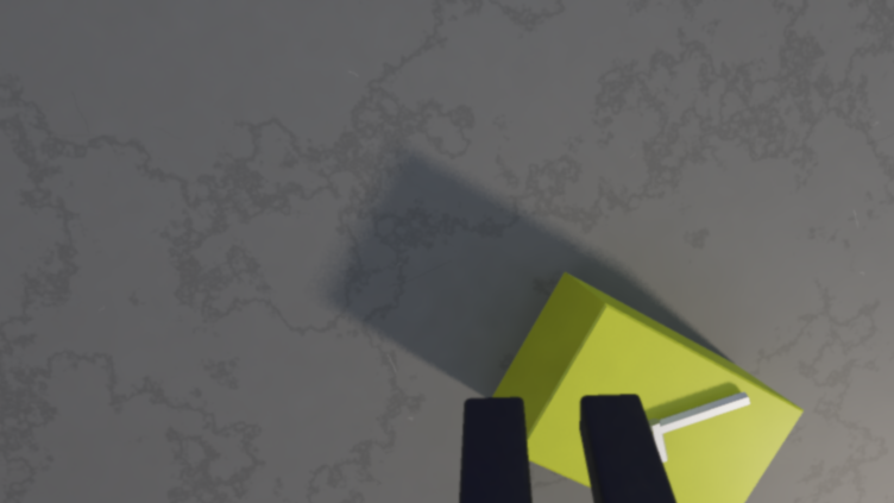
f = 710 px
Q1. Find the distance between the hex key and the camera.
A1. The depth is 10.0 inches.

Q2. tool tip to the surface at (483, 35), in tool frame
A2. 0.5 inches to the left, 2.2 inches up and 6.3 inches forward to reach the surface at (483, 35).

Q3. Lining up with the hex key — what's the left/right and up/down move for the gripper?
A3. Correction is 2.4 inches to the right and 2.7 inches down.

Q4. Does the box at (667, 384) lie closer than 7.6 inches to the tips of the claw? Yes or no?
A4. yes

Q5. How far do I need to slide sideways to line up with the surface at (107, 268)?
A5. Roughly 5.9 inches to the left.

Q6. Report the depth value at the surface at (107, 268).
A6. Roughly 10.1 inches.

